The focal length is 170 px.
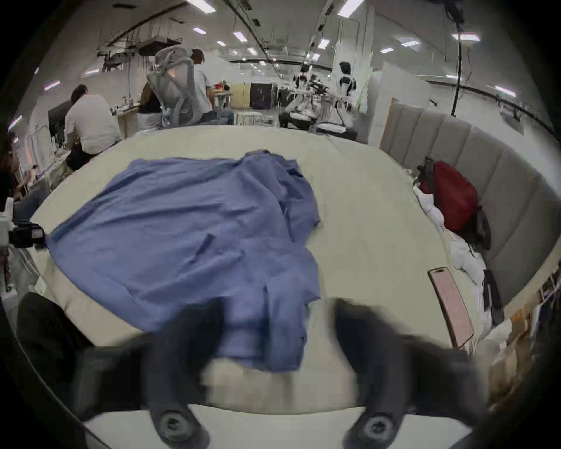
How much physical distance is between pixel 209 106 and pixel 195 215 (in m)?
1.439

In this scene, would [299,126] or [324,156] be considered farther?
[299,126]

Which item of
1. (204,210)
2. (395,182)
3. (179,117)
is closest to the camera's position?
(204,210)

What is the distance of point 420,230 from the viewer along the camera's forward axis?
315mm

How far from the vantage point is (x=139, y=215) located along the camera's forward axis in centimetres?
25.0

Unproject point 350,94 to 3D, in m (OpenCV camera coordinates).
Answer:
(1.176, -2.185, 2.063)

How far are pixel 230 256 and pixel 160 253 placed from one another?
11.1cm

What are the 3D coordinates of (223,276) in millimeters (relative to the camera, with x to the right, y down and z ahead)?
(-73, 66, 198)

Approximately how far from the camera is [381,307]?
182mm

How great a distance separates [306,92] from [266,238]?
12.051 ft

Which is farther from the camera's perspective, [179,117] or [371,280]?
[179,117]

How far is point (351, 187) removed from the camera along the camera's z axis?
0.412 metres

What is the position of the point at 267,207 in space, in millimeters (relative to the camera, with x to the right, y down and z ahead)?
(-22, -29, 281)

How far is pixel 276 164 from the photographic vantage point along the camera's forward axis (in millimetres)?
370

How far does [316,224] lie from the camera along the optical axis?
0.289 metres

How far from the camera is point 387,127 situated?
0.797 meters

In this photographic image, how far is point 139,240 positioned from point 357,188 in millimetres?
501

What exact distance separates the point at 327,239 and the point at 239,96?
736.9cm

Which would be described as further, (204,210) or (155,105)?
(155,105)

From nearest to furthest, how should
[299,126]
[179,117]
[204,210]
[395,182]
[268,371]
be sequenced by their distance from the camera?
[268,371] → [204,210] → [395,182] → [179,117] → [299,126]

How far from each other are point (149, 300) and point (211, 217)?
0.165 metres

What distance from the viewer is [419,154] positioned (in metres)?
0.549

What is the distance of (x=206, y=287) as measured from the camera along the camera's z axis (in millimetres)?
184
